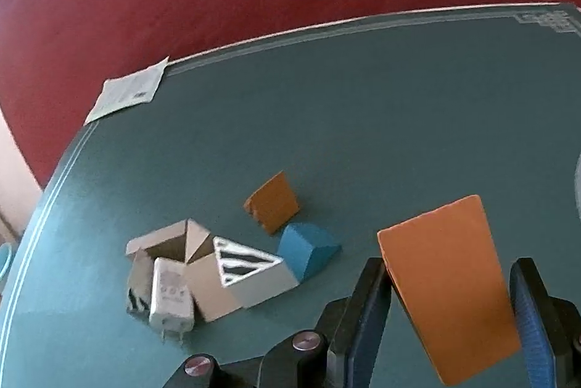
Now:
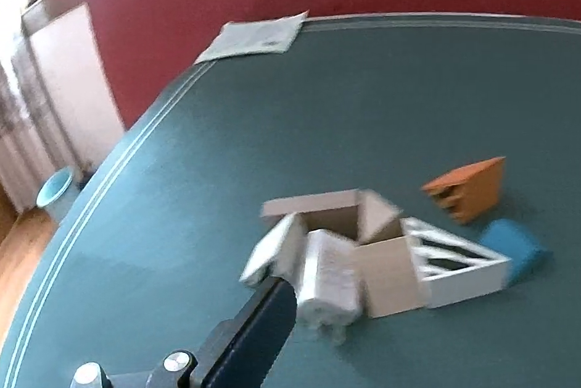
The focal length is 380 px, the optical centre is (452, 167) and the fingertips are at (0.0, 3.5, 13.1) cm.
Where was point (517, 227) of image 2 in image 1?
[302, 228]
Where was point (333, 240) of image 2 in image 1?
[168, 264]
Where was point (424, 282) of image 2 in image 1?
[225, 287]
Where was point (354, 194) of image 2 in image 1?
[184, 224]
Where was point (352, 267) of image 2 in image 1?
[185, 283]
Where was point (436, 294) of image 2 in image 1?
[238, 296]
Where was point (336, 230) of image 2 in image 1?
[170, 256]
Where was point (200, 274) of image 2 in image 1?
[100, 308]
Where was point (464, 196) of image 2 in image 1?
[258, 211]
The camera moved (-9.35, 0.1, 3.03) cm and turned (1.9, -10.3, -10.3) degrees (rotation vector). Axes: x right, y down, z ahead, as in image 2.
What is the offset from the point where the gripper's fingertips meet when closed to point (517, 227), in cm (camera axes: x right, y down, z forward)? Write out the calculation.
Match in image 1: (302, 228)
Lens distortion: small
With the camera's turn undone = (302, 228) rotated by (-1.9, 10.3, 10.3) degrees = (367, 217)
Parallax in x = 367 − 517 = -150 px
Pixels from centre = 367 − 452 = -85 px
Depth = (focal length × move right − pixels from centre × move ahead) ÷ parallax = (380 × (-9.35) − (-85) × 3.03) ÷ (-150) = (-3553 − (-257.55)) ÷ (-150) = -3295.45 ÷ (-150) = 22.0 cm
Right of the camera = (x − centre x) × depth ÷ focal length = (517 − 452) × 22.0 ÷ 380 = 3.8 cm
Down from the camera = (y − centre y) × depth ÷ focal length = (227 − 167) × 22.0 ÷ 380 = 3.5 cm
From the fingertips = (right, down, depth) − fingertips = (3.8, 3.5, 22.0) − (0.0, 3.5, 13.1) = (3.8, 0.0, 8.9) cm
Is that point where the fingertips would close? no
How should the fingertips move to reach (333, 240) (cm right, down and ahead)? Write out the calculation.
Match in image 1: (168, 264)
Lens distortion: too large to triangulate
Estimated depth ≈ 18.8 cm
Right of the camera ≈ -6.2 cm
Down from the camera ≈ 3.8 cm
From the fingertips = (right, down, depth) − fingertips = (-6.2, 3.8, 18.8) − (0.0, 3.5, 13.1) = (-6.2, 0.3, 5.7) cm
Is that point where the fingertips would close? no
